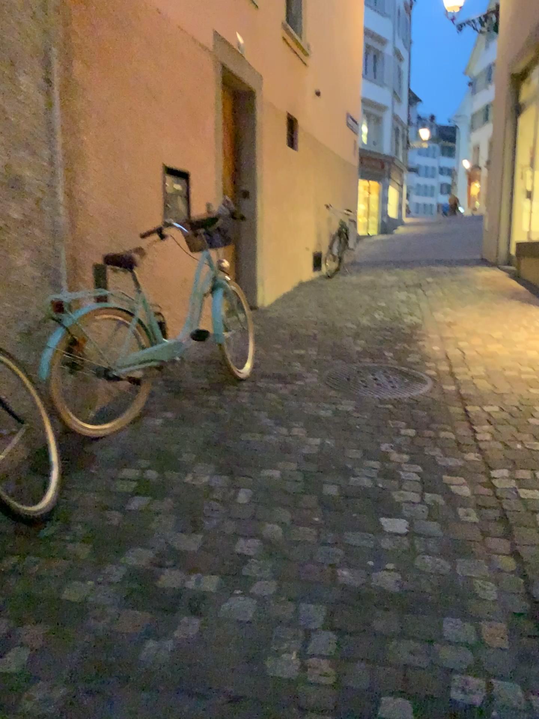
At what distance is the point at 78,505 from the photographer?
2.26 meters

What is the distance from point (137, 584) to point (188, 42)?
3.87 meters

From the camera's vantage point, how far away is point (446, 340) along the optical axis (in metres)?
4.48

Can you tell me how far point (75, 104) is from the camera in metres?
2.98

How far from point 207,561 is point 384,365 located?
2274 mm

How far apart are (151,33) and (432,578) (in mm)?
3547

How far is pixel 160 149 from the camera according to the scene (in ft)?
13.1

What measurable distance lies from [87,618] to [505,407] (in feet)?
7.90

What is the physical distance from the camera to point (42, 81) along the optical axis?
268 centimetres

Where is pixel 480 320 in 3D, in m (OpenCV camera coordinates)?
(1.78, -0.26, 4.99)

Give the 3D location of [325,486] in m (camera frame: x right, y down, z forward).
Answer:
(0.23, 0.55, 2.41)

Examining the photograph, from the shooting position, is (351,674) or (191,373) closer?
(351,674)

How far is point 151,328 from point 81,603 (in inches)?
65.0

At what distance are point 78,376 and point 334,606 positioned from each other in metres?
1.87

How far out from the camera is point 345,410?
3.18 meters

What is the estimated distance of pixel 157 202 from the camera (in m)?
4.03

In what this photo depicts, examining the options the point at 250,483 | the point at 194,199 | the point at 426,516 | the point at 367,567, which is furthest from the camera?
the point at 194,199

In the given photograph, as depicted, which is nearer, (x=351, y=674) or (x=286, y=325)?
(x=351, y=674)

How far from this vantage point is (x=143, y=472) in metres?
2.51

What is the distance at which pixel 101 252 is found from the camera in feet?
11.0

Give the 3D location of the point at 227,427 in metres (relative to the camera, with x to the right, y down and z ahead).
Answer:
(-0.20, 0.37, 2.94)

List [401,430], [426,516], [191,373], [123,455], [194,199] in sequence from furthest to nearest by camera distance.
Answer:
1. [194,199]
2. [191,373]
3. [401,430]
4. [123,455]
5. [426,516]

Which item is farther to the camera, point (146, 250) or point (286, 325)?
point (286, 325)
